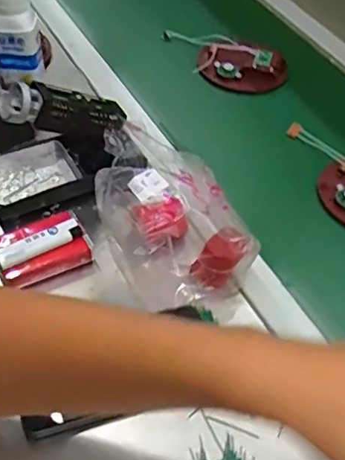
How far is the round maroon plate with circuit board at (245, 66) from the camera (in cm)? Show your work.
Endpoints: (196, 68), (287, 68)
True size ~ 12.4 cm
Size in pixels = 287 - 196 = 91 px
Focal length ~ 540 px
Distance = focal length * true size / size in pixels = 540 * 12.4 / 91 = 73.6 cm
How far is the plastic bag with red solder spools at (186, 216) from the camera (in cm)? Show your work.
Endpoints: (106, 129), (217, 297)
True size ~ 19.7 cm
Size in pixels = sqrt((217 - 106)**2 + (297 - 129)**2) = 201 px
Distance = focal length * true size / size in pixels = 540 * 19.7 / 201 = 52.9 cm
